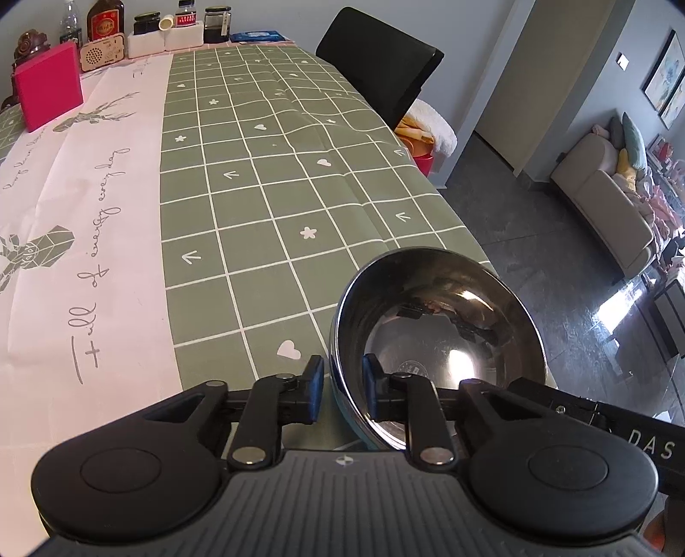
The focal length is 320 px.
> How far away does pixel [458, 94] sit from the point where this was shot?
about 1.059 m
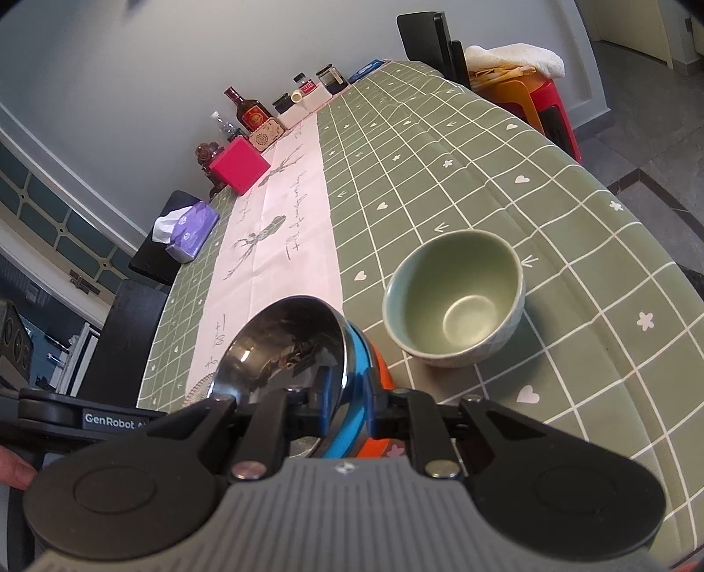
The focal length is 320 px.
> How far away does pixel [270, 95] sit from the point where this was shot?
about 0.968 m
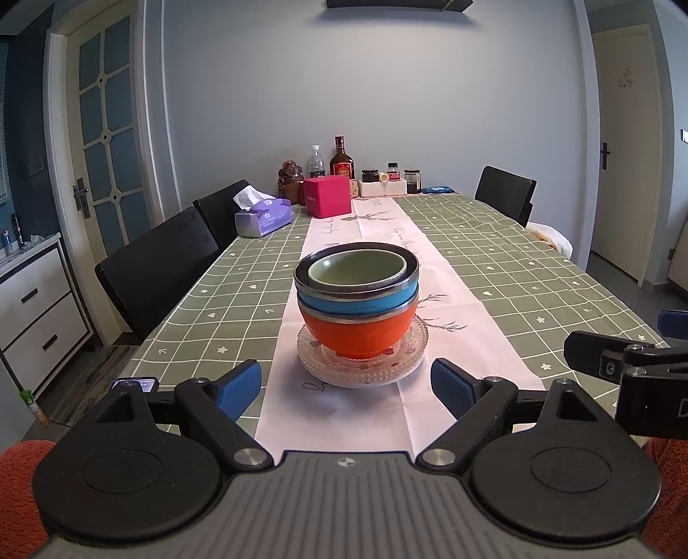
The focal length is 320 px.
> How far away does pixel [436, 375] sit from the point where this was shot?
about 0.139 m
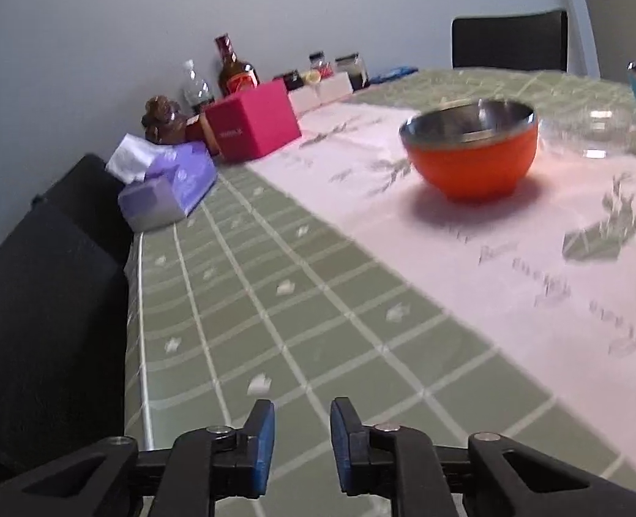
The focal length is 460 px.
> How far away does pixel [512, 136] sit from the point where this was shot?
about 0.331 m
